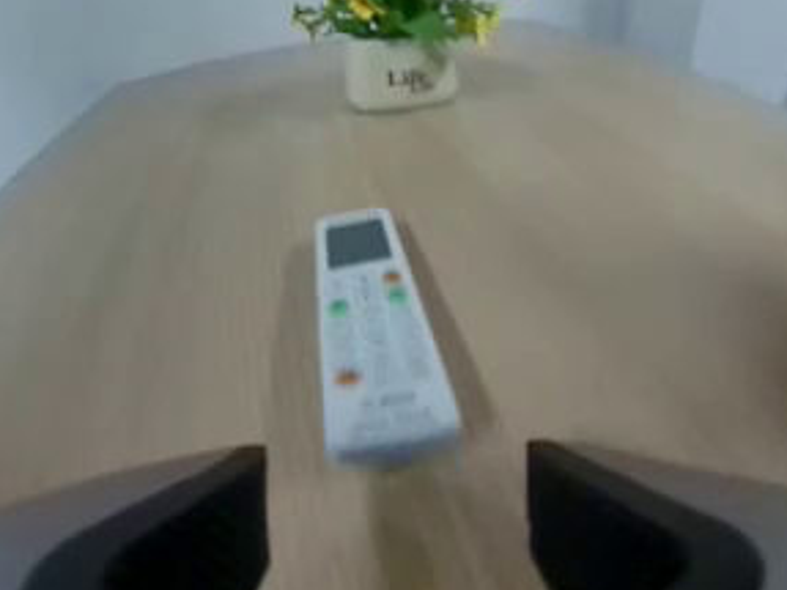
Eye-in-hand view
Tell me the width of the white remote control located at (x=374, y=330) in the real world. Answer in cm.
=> ~5.0 cm
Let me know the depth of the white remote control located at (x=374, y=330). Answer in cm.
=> ~17.9 cm
